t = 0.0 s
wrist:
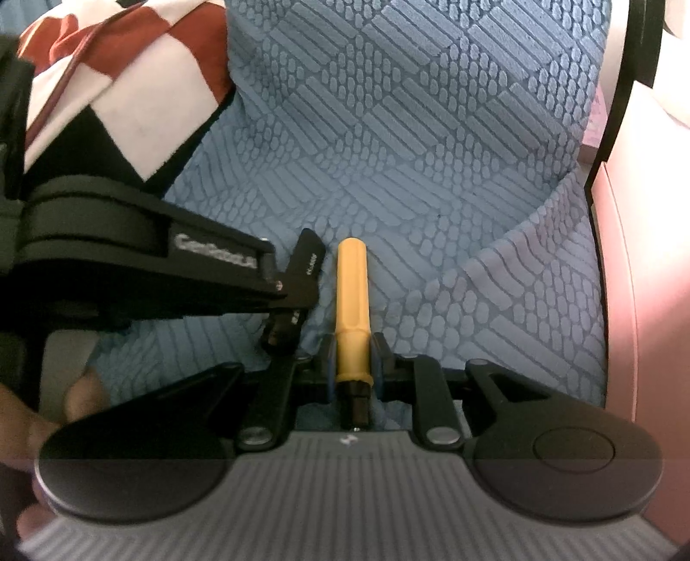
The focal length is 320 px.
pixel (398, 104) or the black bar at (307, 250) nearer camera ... the black bar at (307, 250)
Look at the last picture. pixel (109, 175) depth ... 213mm
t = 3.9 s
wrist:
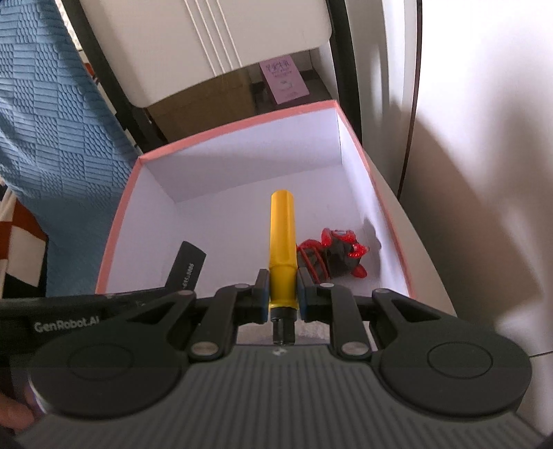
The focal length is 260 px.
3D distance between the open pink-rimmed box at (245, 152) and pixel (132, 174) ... 167mm
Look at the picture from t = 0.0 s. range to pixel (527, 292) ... 182mm
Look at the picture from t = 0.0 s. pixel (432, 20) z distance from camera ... 195mm
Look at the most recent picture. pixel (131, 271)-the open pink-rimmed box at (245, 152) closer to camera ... pixel (131, 271)
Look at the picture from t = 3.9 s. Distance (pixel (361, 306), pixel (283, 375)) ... 47mm
